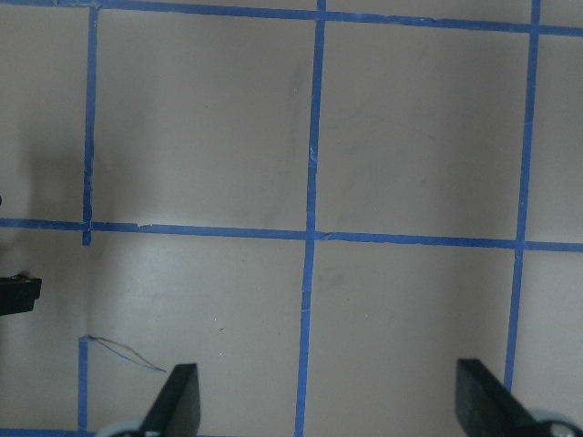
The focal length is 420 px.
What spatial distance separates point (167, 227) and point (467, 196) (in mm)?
337

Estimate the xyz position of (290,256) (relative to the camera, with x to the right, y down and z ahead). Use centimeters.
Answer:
(-0.4, 4.2, 47.4)

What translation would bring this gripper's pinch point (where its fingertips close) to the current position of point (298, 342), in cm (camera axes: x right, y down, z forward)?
(-0.6, 8.3, 32.0)

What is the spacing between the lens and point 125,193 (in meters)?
0.465

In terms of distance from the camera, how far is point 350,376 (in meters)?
0.484

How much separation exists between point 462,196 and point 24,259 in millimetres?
492

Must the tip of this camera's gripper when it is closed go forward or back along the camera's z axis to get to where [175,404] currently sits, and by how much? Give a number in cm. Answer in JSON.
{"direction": "back", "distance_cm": 4.2}

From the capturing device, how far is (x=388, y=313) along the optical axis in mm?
481

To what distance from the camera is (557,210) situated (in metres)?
0.479

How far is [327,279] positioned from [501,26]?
1.114 feet

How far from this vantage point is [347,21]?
18.11 inches

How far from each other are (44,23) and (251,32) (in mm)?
223

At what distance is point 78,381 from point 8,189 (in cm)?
22.6

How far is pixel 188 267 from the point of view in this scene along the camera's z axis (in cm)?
47.2

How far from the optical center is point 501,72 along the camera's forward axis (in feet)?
1.535

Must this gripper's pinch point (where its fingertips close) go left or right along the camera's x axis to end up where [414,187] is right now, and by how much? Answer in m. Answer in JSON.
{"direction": "right", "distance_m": 0.123}

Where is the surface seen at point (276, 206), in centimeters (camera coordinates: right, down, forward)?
(-1.9, -1.4, 47.1)

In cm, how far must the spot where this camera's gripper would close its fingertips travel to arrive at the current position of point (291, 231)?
31.6

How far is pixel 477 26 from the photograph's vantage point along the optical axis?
46.4 cm

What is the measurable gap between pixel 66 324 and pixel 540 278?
1.765 feet

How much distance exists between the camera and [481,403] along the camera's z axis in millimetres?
125

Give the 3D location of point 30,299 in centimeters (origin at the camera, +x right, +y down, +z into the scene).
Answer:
(-24.9, 7.6, 40.1)
